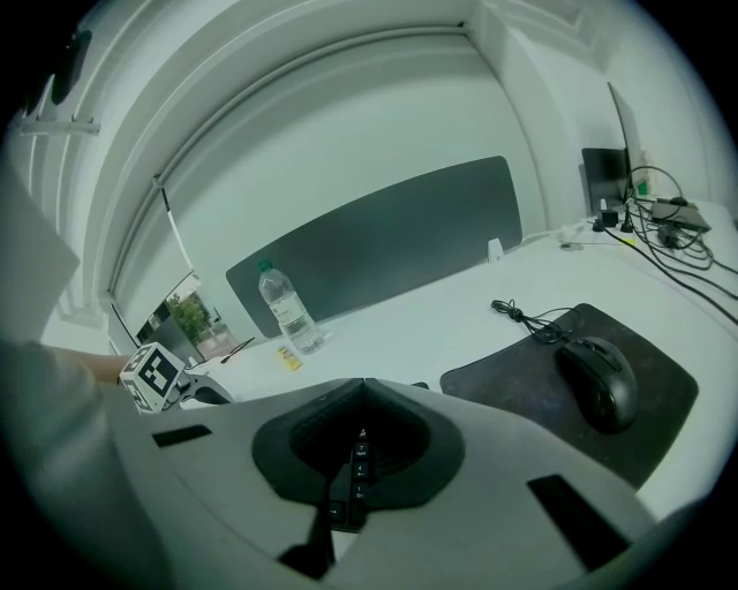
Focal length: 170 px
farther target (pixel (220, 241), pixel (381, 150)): pixel (220, 241)
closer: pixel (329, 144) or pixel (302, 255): pixel (302, 255)
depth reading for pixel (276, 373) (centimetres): 34.1
